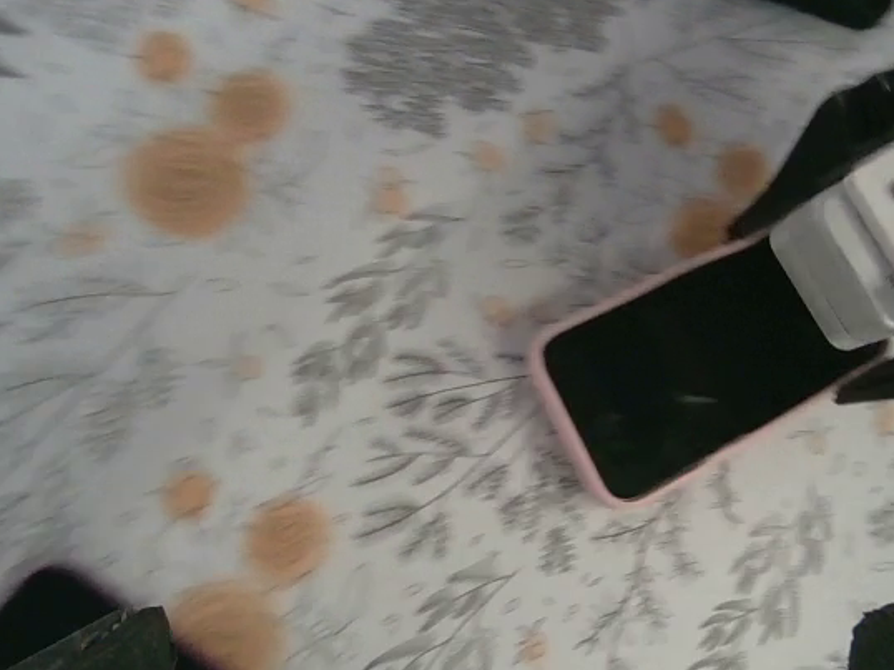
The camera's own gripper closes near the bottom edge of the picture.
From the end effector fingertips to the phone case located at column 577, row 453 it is 18 cm.
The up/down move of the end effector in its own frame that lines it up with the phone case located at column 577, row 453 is 6 cm down.
